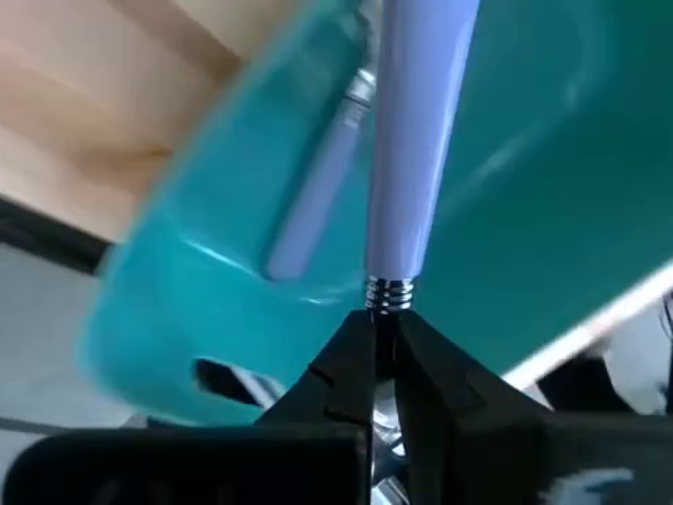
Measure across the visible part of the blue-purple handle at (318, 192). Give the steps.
True size ≈ 1.6 cm
Edge pixels: (302, 185), (334, 200)
Size in pixels = √((334 - 302)² + (200 - 185)²) = 35 px
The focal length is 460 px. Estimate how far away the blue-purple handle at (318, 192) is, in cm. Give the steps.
Distance = focal length · true size / size in pixels = 460 · 1.6 / 35 = 21.0 cm
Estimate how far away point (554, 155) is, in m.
0.212
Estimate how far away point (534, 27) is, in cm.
17.6
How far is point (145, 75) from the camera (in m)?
0.153
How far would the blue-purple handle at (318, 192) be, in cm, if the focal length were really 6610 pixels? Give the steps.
Distance = focal length · true size / size in pixels = 6610 · 1.6 / 35 = 302.2 cm
